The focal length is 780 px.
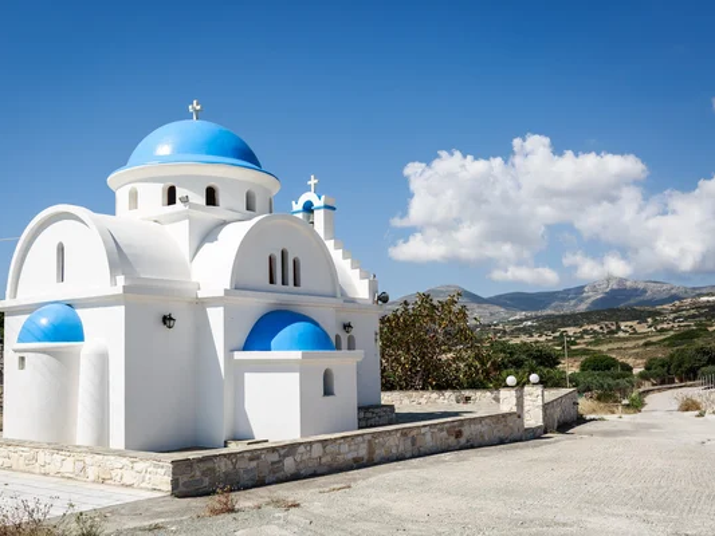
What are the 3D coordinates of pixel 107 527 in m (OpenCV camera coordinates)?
(-2.70, 2.81, 8.37)

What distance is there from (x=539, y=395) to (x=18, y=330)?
40.2 ft

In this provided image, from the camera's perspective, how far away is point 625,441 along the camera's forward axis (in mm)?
18015

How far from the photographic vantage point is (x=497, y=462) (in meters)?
13.9

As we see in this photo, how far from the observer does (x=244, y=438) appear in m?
15.0

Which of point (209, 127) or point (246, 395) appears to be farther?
point (209, 127)

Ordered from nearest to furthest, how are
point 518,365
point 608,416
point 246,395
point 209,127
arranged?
1. point 246,395
2. point 209,127
3. point 608,416
4. point 518,365

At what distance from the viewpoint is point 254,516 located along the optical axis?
353 inches

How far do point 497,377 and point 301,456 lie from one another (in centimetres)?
1981

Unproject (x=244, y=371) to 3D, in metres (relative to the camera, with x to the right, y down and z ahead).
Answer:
(-2.20, 2.03, 15.10)

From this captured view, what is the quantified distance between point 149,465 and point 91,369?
14.5ft

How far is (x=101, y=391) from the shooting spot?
46.5ft

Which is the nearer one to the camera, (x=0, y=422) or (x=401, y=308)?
(x=0, y=422)

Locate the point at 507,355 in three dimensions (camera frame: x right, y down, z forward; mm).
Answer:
(8519, 4985, 44193)

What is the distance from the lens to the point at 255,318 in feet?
51.7

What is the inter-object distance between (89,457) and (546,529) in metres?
6.57

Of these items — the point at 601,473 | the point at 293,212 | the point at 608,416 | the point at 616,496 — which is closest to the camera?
the point at 616,496

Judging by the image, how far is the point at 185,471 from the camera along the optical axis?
10.2 metres

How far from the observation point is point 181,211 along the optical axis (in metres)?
16.2

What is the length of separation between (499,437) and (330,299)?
4.89 meters

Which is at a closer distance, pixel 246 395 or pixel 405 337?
pixel 246 395

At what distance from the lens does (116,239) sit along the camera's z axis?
14.9 m

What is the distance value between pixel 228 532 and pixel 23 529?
2033 mm
